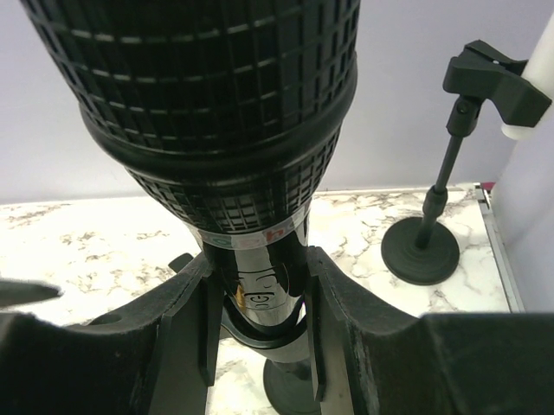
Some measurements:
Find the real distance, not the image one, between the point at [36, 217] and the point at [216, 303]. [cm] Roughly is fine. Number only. 76
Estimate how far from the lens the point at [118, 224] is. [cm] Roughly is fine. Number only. 65
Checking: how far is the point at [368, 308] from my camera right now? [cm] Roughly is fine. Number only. 8
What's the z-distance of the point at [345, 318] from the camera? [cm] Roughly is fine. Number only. 7
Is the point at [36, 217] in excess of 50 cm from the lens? yes
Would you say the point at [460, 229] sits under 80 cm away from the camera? yes
